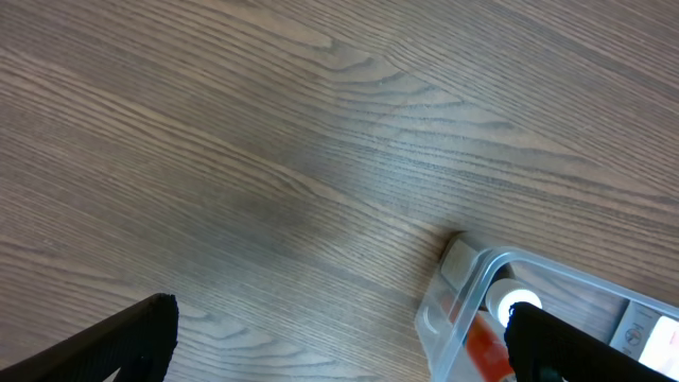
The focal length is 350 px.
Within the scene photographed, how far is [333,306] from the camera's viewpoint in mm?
337

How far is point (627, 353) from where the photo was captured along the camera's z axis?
0.341 m

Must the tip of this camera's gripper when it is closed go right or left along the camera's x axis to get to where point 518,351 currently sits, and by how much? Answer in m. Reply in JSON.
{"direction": "right", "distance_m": 0.047}

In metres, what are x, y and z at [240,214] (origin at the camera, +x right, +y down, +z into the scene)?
(-0.095, 0.021, 0.321)

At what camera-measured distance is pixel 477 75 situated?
31.5cm

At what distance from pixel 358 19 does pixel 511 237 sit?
251 millimetres

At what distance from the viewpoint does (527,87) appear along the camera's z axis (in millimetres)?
319

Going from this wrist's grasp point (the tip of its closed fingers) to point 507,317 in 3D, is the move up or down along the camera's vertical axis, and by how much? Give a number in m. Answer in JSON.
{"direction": "down", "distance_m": 0.048}

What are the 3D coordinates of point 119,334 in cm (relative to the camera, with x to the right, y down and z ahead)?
(-4.7, 3.0, 7.1)

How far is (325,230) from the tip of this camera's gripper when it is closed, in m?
0.232

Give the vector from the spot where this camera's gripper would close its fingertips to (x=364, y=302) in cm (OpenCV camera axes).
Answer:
(2.3, 7.5, 24.3)

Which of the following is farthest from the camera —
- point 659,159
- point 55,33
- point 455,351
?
point 659,159

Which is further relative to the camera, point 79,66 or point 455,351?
point 79,66

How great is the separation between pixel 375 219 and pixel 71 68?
30.1 centimetres

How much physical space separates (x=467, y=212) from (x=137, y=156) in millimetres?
311

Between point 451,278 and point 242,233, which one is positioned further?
point 242,233

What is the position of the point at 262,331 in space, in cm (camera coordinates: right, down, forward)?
(-7.8, 13.7, 33.7)

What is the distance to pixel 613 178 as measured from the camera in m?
0.334

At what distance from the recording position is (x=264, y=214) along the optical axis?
1.058ft

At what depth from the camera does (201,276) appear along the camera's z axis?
327 millimetres

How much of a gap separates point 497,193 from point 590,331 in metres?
0.182

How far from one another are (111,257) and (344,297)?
223 millimetres

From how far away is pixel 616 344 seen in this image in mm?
354

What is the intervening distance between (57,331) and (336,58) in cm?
37.0

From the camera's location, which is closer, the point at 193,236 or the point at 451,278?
the point at 451,278

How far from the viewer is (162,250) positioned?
0.322 metres

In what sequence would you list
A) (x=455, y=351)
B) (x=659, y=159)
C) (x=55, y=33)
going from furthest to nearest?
(x=659, y=159), (x=55, y=33), (x=455, y=351)
